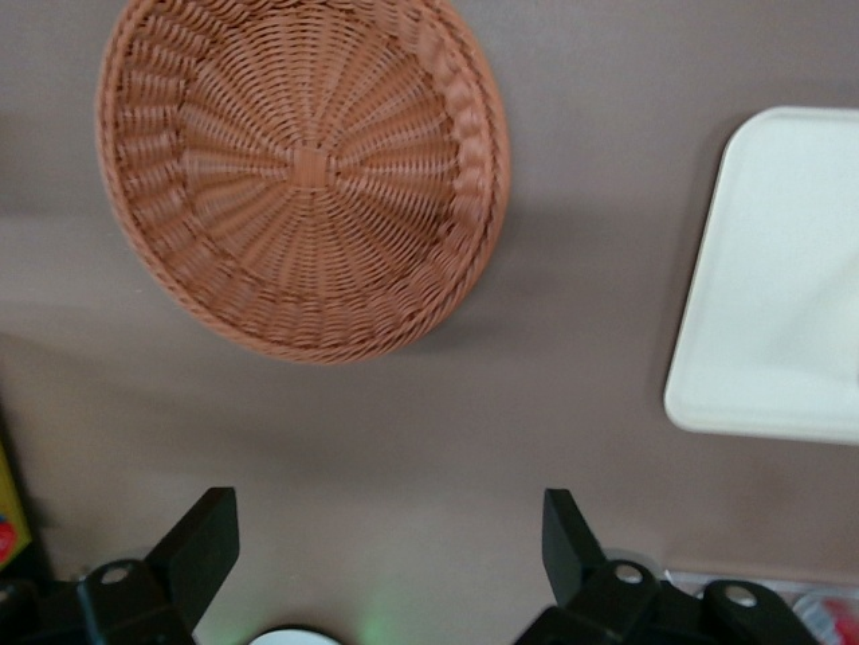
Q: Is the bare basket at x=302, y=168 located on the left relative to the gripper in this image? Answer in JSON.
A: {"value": true}
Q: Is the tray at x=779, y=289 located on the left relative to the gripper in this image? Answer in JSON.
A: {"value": false}
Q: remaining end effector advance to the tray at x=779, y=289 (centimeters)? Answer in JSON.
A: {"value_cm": 26.0}
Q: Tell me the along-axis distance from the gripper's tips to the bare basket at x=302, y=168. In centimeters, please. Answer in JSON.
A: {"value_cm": 26.4}
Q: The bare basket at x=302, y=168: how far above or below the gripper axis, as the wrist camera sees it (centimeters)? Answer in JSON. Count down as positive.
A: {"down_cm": -13.5}
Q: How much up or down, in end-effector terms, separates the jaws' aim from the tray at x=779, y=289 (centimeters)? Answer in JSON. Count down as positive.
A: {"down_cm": -4.2}
